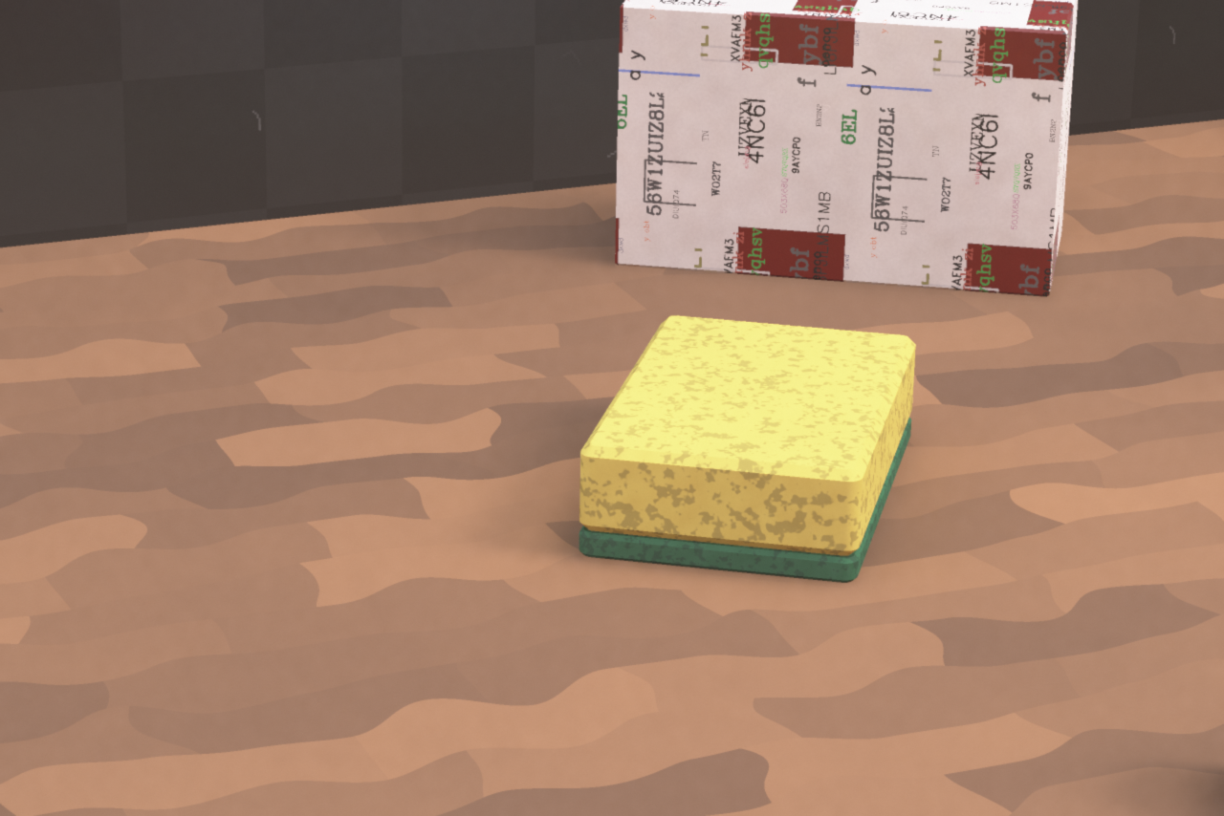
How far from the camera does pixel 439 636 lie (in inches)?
27.91

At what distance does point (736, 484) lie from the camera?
737 mm

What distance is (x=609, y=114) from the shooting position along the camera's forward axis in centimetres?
114.7

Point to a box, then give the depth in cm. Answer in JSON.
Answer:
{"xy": [846, 139], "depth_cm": 92.6}

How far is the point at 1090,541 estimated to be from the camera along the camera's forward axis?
76.6 centimetres

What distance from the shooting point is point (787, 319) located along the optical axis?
35.79 inches

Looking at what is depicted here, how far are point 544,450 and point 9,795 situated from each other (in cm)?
21.1

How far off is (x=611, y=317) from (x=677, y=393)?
13.5cm

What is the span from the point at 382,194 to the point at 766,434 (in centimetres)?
39.5

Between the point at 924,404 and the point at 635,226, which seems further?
the point at 635,226

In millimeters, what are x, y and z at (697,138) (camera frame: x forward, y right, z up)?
(933, 24, 75)

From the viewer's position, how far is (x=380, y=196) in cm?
112.2

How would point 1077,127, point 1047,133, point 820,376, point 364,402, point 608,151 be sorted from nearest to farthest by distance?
point 820,376
point 364,402
point 1047,133
point 608,151
point 1077,127

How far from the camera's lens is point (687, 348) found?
0.805 m

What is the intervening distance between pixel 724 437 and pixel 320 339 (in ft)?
0.565

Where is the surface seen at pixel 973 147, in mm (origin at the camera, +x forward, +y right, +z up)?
(920, 99, 71)

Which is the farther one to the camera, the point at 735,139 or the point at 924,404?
the point at 735,139

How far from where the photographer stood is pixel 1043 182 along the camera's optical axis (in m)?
0.920
